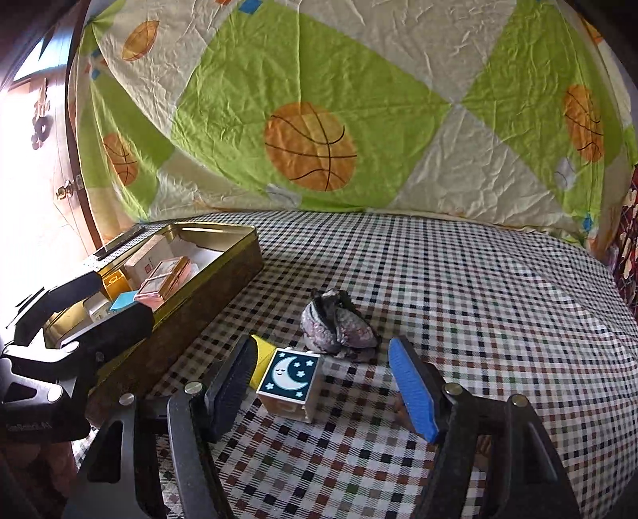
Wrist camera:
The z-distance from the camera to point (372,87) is 11.3 in.
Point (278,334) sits 8.4 in from the camera.
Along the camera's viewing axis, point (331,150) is 14.1 in out.
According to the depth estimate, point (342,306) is 7.7 in from the camera.
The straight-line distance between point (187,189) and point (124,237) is 8.8 in.
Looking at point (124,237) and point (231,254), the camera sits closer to point (231,254).
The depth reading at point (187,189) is 18.6 in.
